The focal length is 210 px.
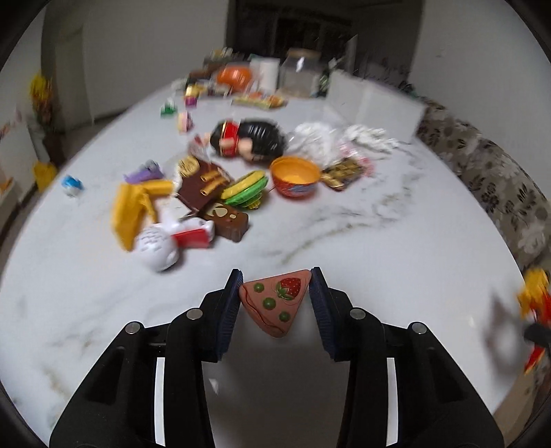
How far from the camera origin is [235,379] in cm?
9.9

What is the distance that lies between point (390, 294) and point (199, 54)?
3.273m

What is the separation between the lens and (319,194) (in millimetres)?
222

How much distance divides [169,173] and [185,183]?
0.305ft

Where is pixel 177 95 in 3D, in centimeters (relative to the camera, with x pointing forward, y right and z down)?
(49.4, -29.4, -38.1)

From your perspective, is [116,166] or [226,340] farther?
[116,166]

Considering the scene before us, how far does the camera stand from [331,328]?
0.073 metres

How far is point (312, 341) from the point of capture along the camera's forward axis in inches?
4.76

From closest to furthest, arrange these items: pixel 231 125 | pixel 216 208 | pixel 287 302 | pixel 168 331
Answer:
pixel 168 331 < pixel 287 302 < pixel 216 208 < pixel 231 125

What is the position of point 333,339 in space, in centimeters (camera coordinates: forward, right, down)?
(6.8, 2.1, 4.3)

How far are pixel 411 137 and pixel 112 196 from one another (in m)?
0.555

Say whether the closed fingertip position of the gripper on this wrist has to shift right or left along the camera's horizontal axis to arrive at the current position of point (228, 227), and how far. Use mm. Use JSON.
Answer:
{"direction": "left", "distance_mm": 37}

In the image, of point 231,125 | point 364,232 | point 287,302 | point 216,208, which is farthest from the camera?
point 231,125

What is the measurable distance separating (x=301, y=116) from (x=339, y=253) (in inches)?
13.12

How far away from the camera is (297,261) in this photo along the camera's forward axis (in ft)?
0.534

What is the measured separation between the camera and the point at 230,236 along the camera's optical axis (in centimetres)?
16.5

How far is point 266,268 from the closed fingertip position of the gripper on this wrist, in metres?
0.026

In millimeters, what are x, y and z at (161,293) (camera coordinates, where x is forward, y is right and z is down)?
(129, -83, 50)

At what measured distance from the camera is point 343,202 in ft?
0.716

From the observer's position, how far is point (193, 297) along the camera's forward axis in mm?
132

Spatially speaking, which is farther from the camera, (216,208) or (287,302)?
(216,208)

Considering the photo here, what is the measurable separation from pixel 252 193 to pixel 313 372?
0.141m

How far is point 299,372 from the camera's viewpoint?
106 millimetres

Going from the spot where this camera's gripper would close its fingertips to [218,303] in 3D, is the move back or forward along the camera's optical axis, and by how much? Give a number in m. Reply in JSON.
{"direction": "back", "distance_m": 0.043}

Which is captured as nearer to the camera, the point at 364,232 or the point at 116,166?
the point at 364,232

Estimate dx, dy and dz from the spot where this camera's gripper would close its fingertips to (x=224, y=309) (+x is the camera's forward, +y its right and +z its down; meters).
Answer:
(-0.047, -0.022, 0.002)

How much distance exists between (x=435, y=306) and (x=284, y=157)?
0.210 meters
